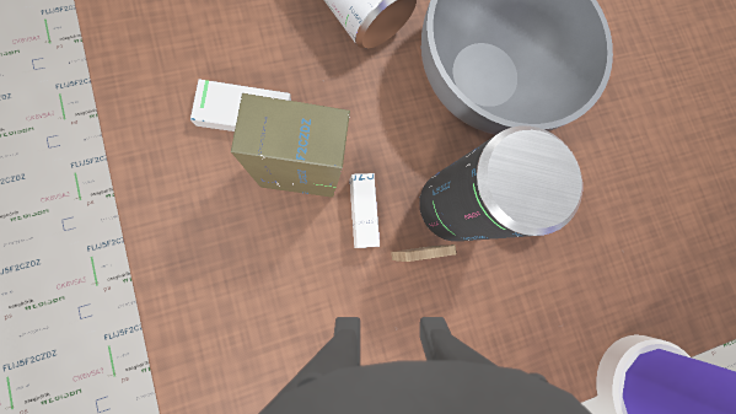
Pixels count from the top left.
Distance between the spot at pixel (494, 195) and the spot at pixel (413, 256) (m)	0.084 meters
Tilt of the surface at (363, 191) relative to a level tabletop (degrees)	0 degrees
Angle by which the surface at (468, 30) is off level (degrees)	32 degrees
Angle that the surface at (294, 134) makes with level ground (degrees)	0 degrees
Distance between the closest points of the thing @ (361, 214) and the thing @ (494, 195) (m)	0.042 meters
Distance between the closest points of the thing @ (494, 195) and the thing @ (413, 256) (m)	0.009 meters
